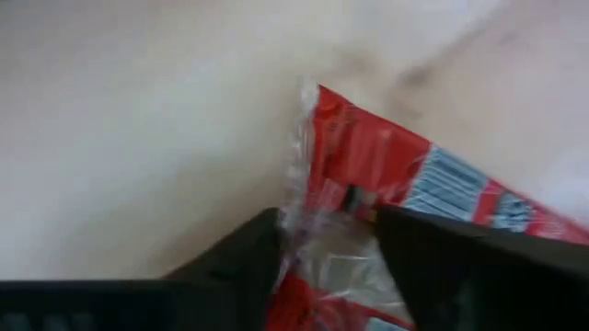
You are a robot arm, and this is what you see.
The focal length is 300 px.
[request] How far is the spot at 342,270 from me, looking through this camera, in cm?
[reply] 9.0
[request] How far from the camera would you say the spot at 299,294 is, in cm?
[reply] 8.9
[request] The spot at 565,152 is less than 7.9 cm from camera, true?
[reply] no
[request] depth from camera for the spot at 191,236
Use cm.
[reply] 8.0
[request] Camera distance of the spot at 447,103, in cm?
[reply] 9.6
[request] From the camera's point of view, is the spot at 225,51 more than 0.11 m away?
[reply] no
